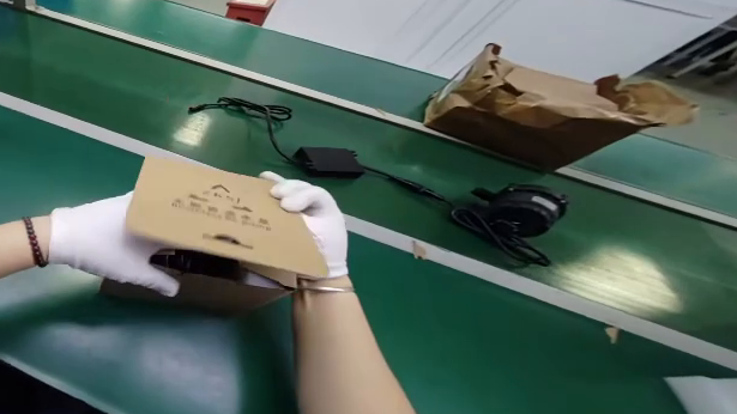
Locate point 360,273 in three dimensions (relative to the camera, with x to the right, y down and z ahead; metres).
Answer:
(-0.009, 0.121, 0.606)

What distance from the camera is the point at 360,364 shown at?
377 millimetres

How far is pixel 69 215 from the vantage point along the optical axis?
0.22 m

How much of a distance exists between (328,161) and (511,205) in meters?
0.27

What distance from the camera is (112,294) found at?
36.4 centimetres

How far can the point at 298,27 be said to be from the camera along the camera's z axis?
1686mm

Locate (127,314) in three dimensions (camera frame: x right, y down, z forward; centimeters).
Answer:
(-24.0, 17.2, 37.9)

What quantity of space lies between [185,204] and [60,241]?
0.357ft

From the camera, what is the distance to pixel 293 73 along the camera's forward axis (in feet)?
5.88

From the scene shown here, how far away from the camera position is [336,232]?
0.41 metres

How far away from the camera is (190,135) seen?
8.783ft

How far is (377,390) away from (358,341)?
45 millimetres

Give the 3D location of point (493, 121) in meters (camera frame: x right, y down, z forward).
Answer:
(0.229, -0.241, 1.040)

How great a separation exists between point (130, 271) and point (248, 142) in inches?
22.63

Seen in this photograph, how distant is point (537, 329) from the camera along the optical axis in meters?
0.70

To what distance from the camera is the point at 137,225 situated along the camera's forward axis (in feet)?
0.77
